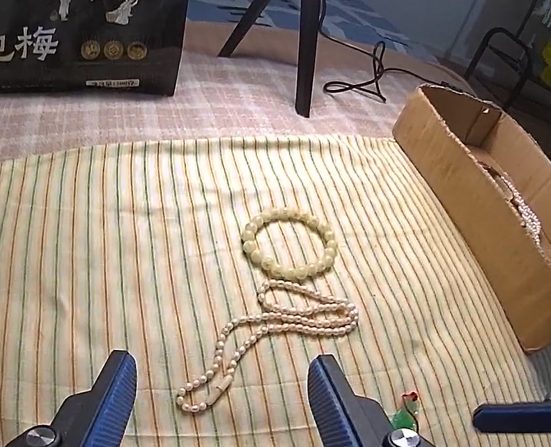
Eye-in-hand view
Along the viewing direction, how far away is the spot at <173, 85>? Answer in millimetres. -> About 332 mm
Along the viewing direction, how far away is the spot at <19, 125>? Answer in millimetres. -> About 257 mm
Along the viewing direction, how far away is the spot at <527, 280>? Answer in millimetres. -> About 249 mm
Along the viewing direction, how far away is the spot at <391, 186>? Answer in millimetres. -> About 329 mm
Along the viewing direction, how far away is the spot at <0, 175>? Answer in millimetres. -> About 217 mm
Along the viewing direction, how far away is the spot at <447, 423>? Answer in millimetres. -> About 199 mm
